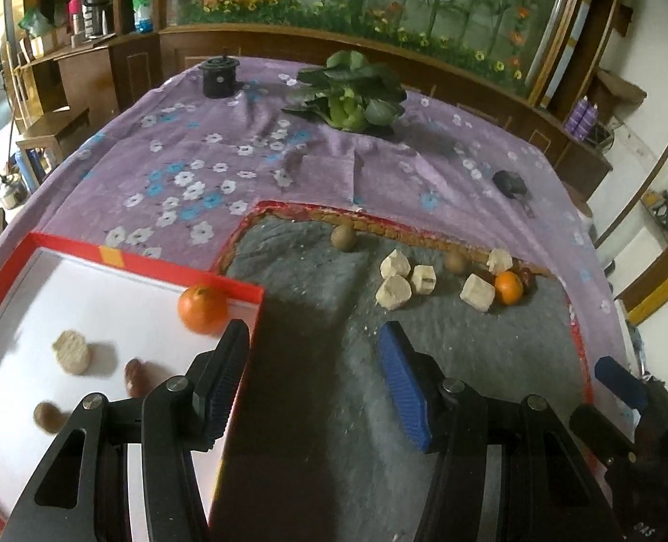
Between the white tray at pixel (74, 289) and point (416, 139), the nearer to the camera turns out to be the white tray at pixel (74, 289).
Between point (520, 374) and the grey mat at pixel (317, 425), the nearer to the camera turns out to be the grey mat at pixel (317, 425).
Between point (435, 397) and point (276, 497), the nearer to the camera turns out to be point (435, 397).
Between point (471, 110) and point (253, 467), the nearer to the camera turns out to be point (253, 467).
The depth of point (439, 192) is 14.2 inches.
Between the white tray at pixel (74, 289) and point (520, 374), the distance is 16.0 inches.
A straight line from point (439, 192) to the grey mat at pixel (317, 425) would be 12.2 inches long.
